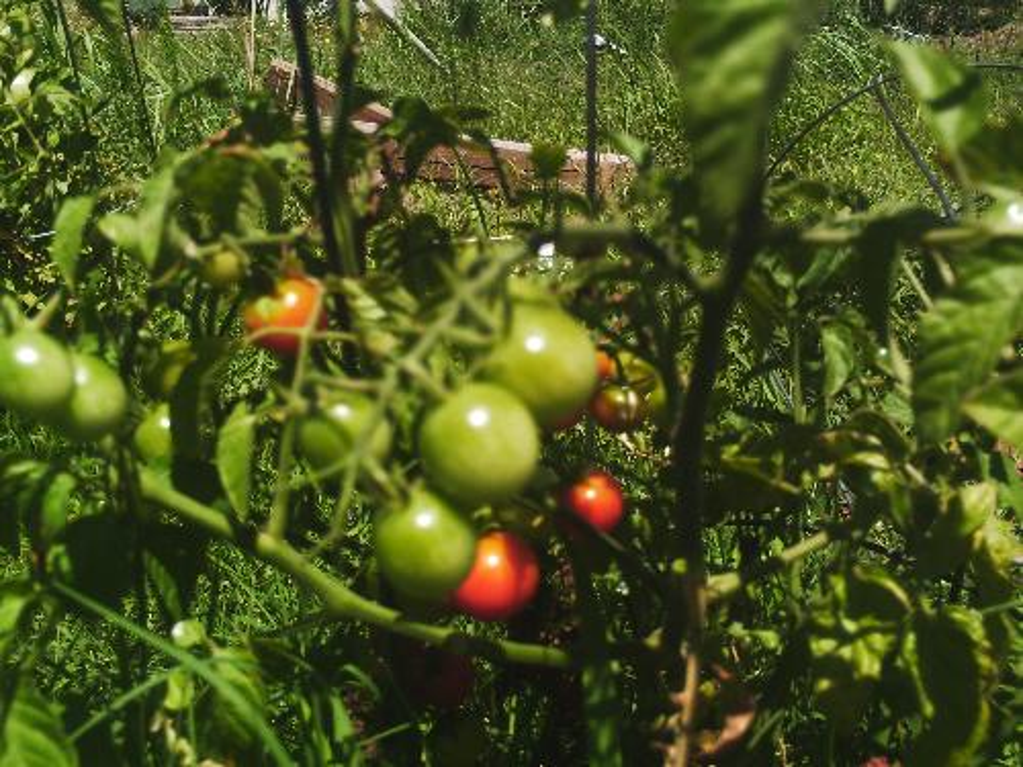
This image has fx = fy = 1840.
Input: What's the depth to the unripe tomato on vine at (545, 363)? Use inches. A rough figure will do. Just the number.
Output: 22
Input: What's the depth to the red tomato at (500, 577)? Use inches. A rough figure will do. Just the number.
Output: 26
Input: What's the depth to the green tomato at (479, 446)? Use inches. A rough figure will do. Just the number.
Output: 21
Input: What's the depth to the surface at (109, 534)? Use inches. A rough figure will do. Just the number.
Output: 27
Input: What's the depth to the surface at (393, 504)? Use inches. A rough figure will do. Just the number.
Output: 23
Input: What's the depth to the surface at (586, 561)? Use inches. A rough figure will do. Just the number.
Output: 28
